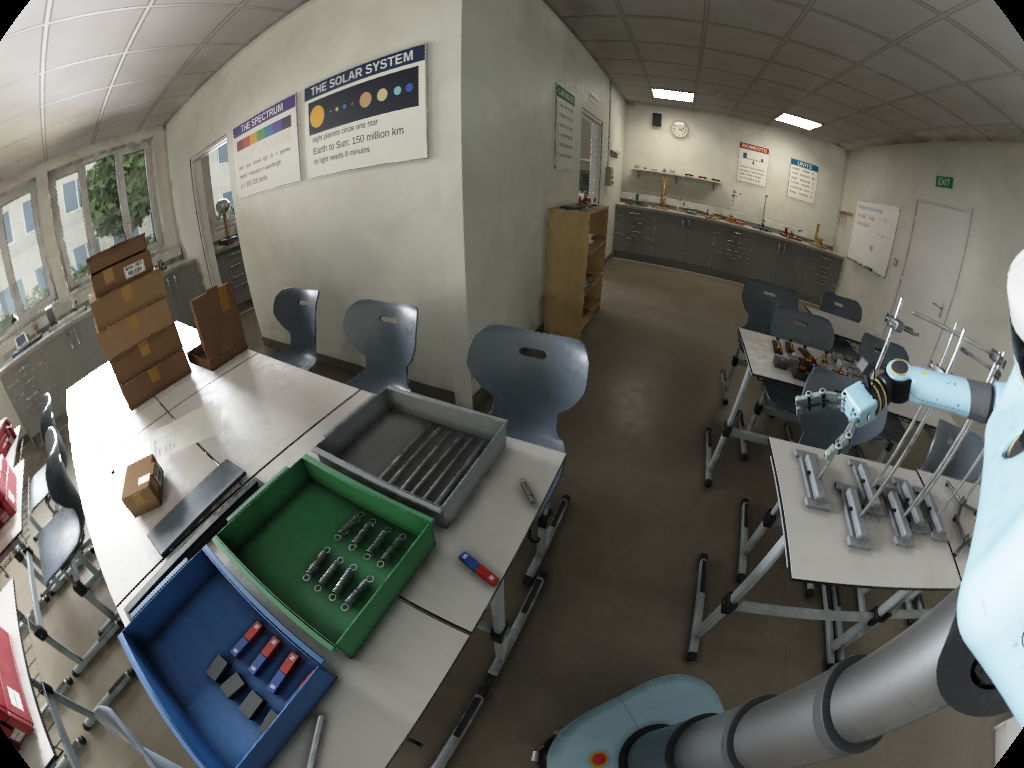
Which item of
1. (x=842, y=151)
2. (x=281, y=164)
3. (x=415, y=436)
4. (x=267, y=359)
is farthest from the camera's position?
(x=842, y=151)

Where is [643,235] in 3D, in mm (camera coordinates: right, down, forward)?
(2041, -2305, 5208)

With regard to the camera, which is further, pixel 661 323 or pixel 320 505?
pixel 661 323

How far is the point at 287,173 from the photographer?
1877 millimetres

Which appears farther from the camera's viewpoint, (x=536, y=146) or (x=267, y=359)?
(x=536, y=146)

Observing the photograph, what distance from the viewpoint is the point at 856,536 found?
57.6 cm

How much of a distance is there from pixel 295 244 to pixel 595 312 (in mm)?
2739

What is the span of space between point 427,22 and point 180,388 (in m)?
1.99

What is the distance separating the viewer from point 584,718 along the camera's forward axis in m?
0.66

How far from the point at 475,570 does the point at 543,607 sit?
0.76 metres

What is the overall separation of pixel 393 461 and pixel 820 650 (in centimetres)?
174.0

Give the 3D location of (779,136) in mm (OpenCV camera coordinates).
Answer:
(4186, -3873, 3817)

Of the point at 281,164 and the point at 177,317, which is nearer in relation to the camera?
the point at 281,164

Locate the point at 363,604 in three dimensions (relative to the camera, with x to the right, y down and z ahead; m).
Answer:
(-0.268, 0.398, 0.552)

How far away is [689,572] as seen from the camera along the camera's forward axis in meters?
1.26

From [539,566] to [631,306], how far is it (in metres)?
3.08

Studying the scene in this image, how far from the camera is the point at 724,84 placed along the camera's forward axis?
107.17 inches

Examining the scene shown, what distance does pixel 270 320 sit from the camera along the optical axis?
277.2 cm

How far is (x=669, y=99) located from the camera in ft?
13.12

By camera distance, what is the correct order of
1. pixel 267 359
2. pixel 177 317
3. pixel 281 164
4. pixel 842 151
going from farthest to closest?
pixel 842 151, pixel 177 317, pixel 281 164, pixel 267 359

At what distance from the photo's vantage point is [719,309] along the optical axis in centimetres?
384.0

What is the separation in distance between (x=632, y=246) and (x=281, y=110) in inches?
199.81

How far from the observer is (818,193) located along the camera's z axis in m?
3.95
